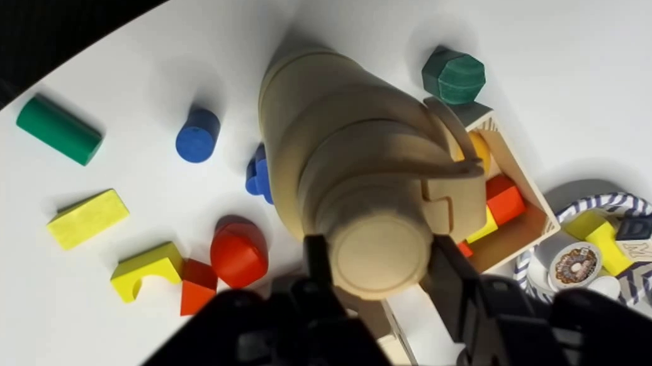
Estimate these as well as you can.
To get to the beige bottle, does the dark green block at (45, 119) need to travel up or down in the frame?
Down.
camera fixed. does the yellow block at (95, 214) move left or right to get centred horizontally?
Right.
If someone dragged the beige bottle to the dark green block at (45, 119), would that drag bring the object closer to the camera or farther from it?
Farther.
Should the dark green block at (45, 119) go down or up in the frame in order to reach the yellow block at (95, 214)?
Down.
Across the image, toward the beige bottle, which way does the wooden box at (535, 225) need to go? Left or right?
Left.
